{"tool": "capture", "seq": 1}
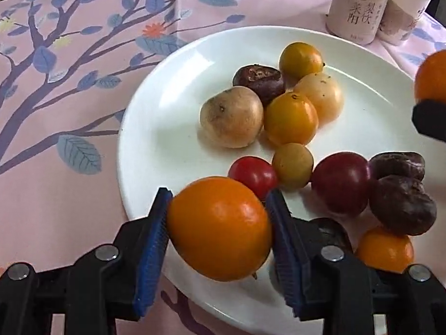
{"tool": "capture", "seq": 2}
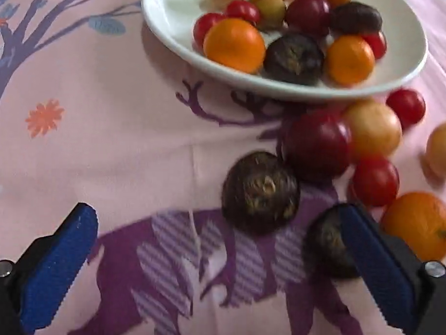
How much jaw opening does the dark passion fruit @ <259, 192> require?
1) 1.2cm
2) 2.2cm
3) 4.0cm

3) 4.0cm

